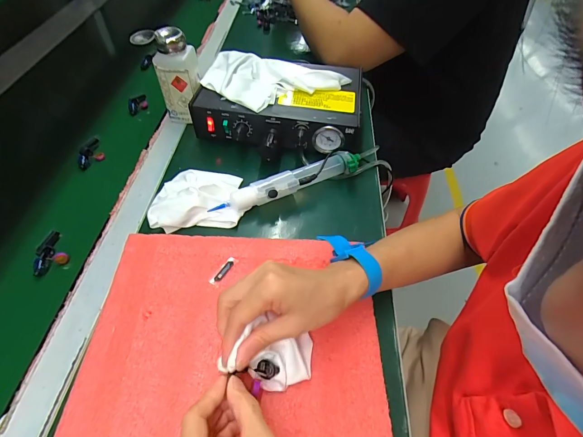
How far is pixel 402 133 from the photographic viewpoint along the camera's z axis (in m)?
0.767

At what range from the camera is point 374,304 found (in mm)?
329

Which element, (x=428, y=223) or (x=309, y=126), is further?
(x=309, y=126)

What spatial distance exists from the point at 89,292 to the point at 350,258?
26.8 centimetres

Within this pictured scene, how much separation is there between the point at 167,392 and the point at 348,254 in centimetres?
19.8

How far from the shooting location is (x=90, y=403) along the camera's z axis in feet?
0.866

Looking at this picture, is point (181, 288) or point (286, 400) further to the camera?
point (181, 288)

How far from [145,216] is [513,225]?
383 millimetres

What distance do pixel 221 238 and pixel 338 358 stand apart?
0.176 meters

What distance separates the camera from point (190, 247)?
1.174 ft

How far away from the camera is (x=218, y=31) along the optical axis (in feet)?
2.407

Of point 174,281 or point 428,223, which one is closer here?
point 174,281

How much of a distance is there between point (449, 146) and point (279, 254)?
672mm

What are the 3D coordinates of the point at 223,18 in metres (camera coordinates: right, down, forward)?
(-0.153, -0.449, 0.725)

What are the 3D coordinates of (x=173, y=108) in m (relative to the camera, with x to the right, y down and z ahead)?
(-0.175, -0.164, 0.479)

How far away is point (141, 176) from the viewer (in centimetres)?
43.8

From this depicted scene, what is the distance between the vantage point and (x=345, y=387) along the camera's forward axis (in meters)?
0.280

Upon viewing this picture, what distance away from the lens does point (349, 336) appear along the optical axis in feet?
1.010

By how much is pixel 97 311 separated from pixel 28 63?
1665 millimetres

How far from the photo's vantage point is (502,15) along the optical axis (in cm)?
56.5

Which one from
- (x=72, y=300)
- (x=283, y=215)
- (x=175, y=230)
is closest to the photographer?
(x=72, y=300)

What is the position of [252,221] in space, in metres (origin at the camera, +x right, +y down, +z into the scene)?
(-0.051, 0.004, 0.426)

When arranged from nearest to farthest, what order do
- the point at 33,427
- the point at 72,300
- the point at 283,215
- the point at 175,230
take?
the point at 33,427 → the point at 72,300 → the point at 175,230 → the point at 283,215
